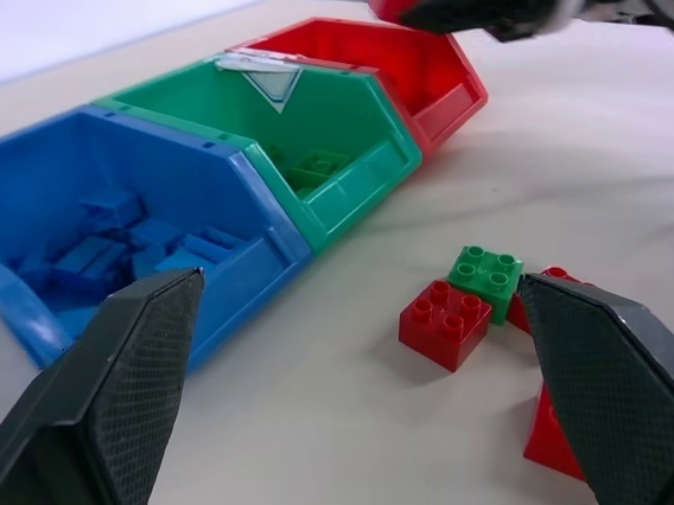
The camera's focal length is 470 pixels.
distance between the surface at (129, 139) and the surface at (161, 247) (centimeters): 6.2
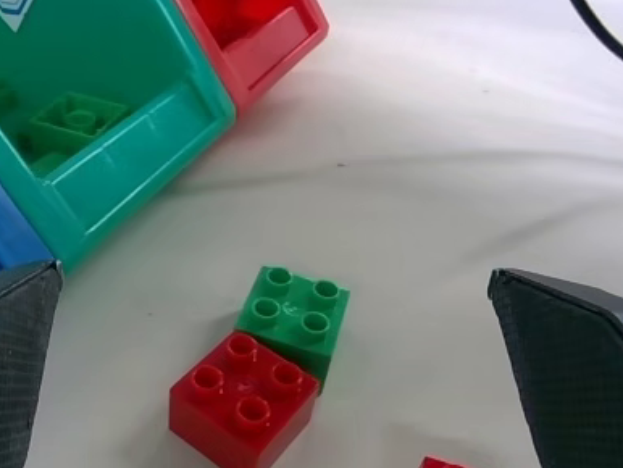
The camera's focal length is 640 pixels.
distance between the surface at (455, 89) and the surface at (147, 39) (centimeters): 20.4
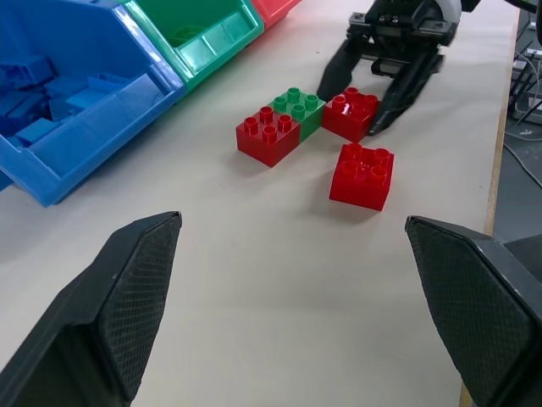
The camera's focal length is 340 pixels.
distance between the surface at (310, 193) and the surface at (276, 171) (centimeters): 3.0
